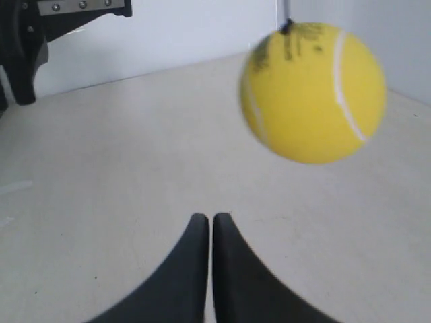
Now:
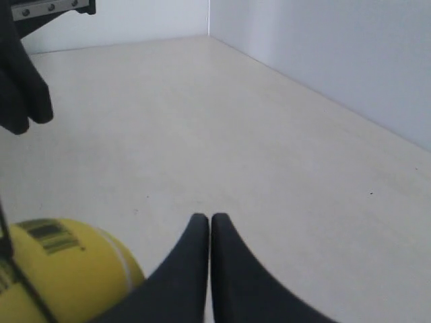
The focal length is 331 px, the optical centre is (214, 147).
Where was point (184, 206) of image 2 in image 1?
[267, 222]
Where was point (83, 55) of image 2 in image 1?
[155, 78]
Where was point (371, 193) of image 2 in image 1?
out of view
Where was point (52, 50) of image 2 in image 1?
[128, 76]
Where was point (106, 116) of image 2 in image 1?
[181, 134]
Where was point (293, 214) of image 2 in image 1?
[388, 230]
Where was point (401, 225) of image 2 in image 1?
out of view
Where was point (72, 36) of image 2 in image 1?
[144, 61]
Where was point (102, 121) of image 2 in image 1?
[178, 139]
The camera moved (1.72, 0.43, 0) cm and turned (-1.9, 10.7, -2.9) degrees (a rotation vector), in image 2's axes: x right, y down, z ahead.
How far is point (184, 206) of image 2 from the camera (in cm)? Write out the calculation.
In image 1: (267, 222)
Lens distortion: small
Without the rotation = (267, 222) rotated by (1.9, -10.7, 2.9) degrees = (201, 211)
Shift in x = 201 - 184 = 17 px
Pixels from centre = 201 - 214 = -13 px
Depth = (focal length · move right - pixels from centre · move ahead) / shift = (331 · 1.72 - (-13) · 0) / 17 = (569.32 - 0) / 17 = 569.32 / 17 = 33.5 cm
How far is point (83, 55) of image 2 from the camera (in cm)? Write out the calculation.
In image 1: (155, 78)
Lens distortion: small
Without the rotation = (155, 78) rotated by (1.9, -10.7, 2.9) degrees = (92, 58)
Shift in x = 92 - 83 = 9 px, too small to triangulate
Depth by eye ≈ 74.7 cm
